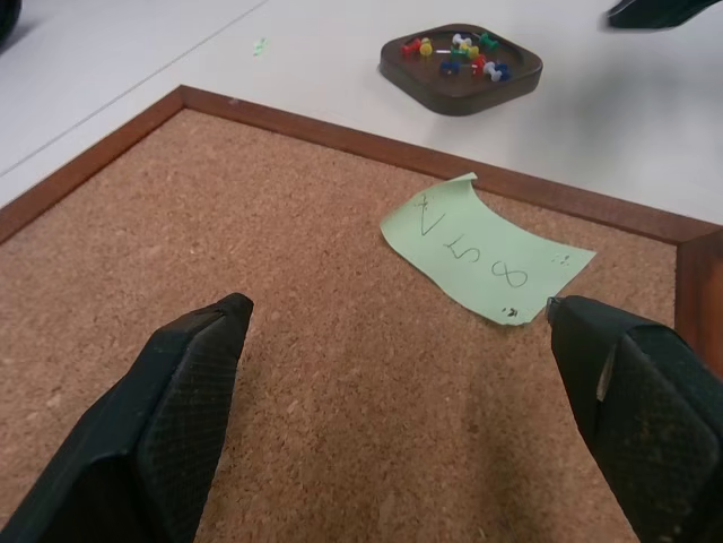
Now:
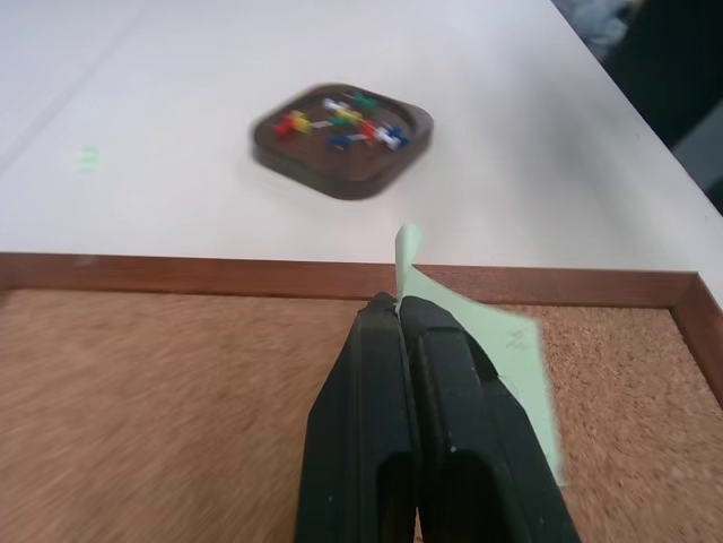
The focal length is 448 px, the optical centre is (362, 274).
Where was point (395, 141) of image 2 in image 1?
[498, 75]
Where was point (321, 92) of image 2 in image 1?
[455, 29]
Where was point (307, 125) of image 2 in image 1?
[430, 49]
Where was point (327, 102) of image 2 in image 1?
[455, 37]
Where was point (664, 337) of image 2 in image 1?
[657, 262]
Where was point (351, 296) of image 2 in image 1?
[402, 165]
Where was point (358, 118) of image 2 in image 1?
[475, 52]
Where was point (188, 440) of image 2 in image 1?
[254, 212]
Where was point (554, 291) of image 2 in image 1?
[573, 204]
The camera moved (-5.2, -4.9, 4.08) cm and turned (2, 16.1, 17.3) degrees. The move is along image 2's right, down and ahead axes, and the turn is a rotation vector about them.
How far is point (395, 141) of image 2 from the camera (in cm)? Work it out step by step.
In image 1: (498, 75)
Lens distortion: small
With the camera's turn undone = (498, 75) rotated by (-2, -16.1, -17.3) degrees = (309, 87)
Parallax in x = 309 - 395 = -86 px
Pixels from centre = 309 - 362 = -53 px
Depth = (focal length · move right - pixels from centre · move ahead) / parallax = (448 · (-5.2) - (-53) · 4.08) / (-86) = (-2329.6 - (-216.24)) / (-86) = -2113.36 / (-86) = 24.6 cm
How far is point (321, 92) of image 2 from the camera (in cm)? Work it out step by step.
In image 1: (455, 29)
Lens distortion: small
With the camera's turn undone = (455, 29) rotated by (-2, -16.1, -17.3) degrees = (256, 50)
Parallax in x = 256 - 321 = -65 px
Pixels from centre = 256 - 362 = -106 px
Depth = (focal length · move right - pixels from centre · move ahead) / parallax = (448 · (-5.2) - (-106) · 4.08) / (-65) = (-2329.6 - (-432.48)) / (-65) = -1897.12 / (-65) = 29.2 cm
